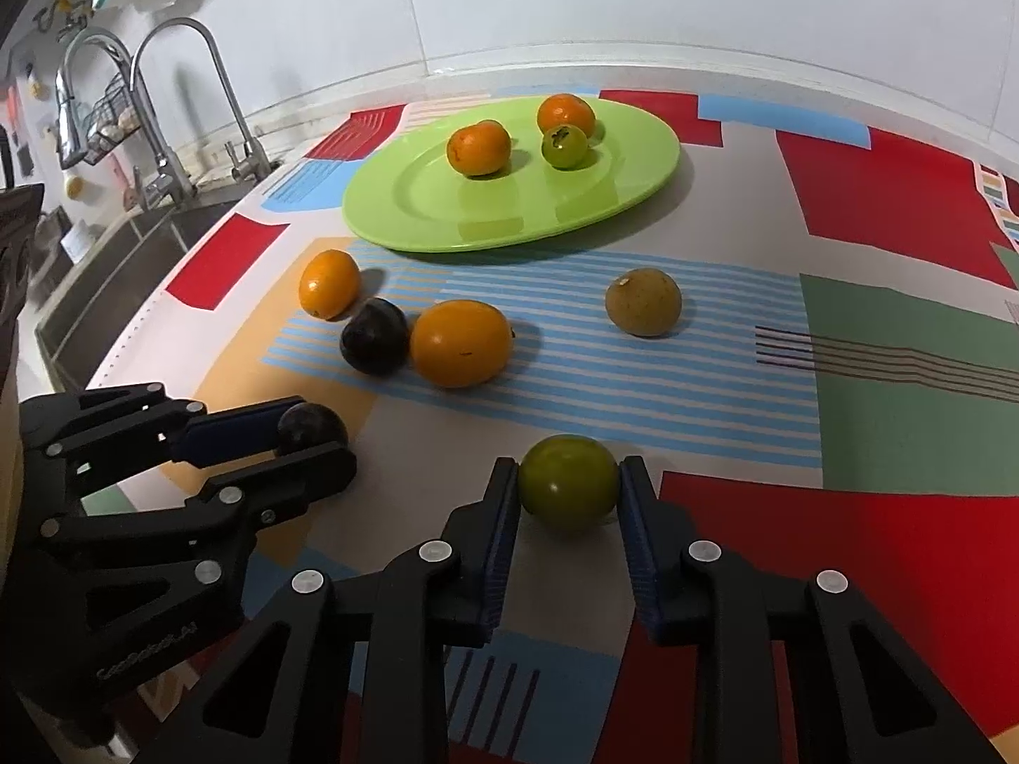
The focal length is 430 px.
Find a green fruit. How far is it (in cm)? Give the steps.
Location: (569, 485)
Opposite edges: (518, 484), (619, 484)
Span in pixels = 619 − 518 = 101 px
Actual span ≈ 2.6 cm
Distance from the camera = focal length × actual span / span in pixels = 430 × 2.6 / 101 = 11.1 cm
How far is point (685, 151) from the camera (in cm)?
27.4
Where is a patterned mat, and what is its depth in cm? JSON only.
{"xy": [914, 222], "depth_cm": 21.0}
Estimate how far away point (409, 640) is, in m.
0.053
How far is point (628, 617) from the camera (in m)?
0.104
